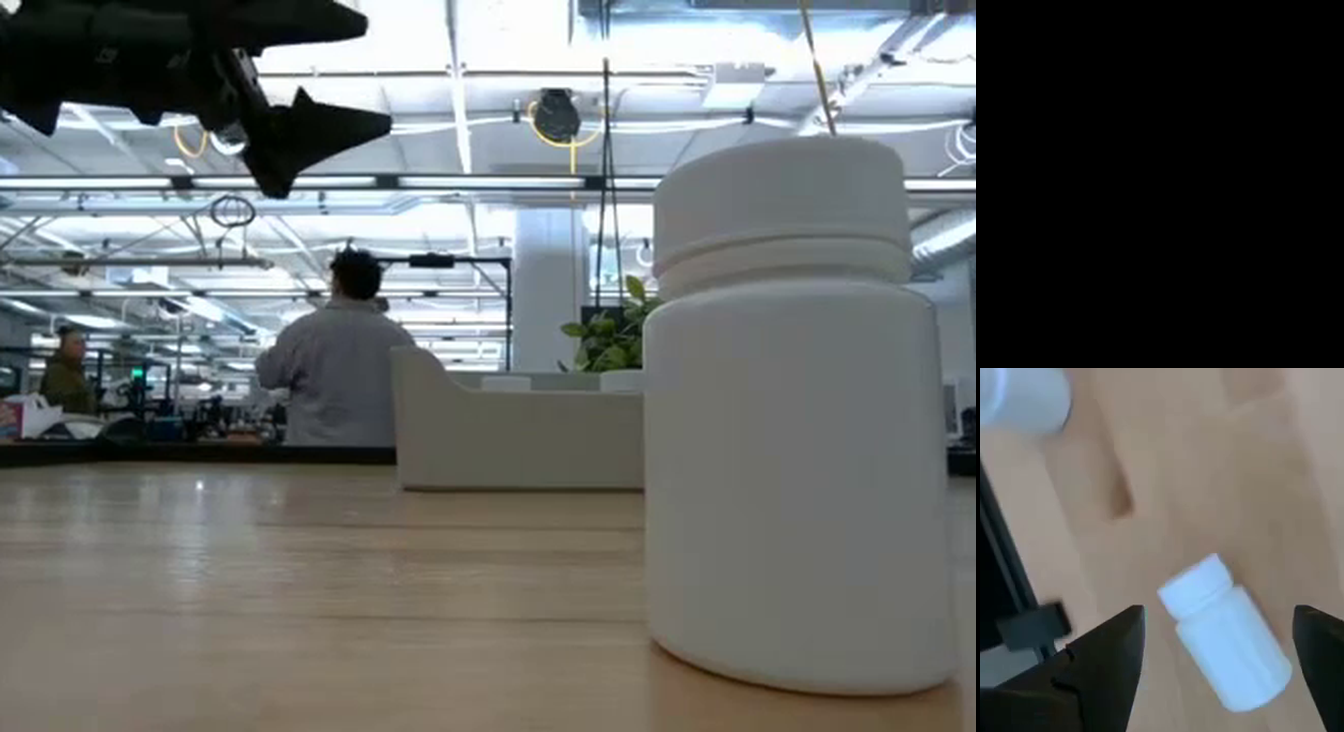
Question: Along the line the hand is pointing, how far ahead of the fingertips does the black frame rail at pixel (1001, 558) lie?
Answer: 116 mm.

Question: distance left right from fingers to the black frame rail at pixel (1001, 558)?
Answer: Left 130 mm.

